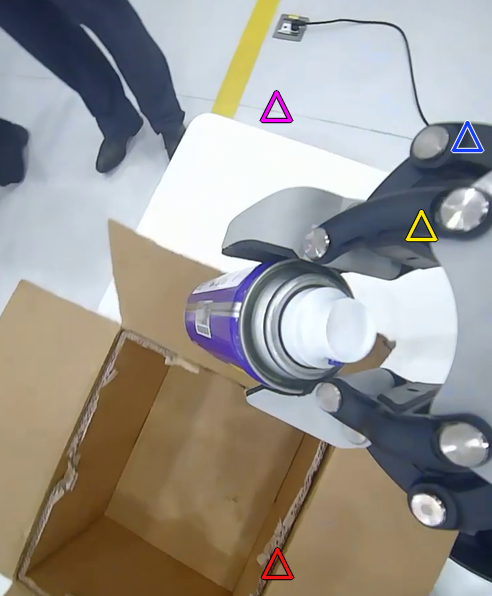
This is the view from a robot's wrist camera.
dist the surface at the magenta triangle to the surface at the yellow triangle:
1272 mm
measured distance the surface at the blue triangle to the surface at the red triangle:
334 mm
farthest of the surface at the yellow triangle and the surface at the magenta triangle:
The surface at the magenta triangle
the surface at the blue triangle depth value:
65 mm
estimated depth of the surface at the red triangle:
263 mm
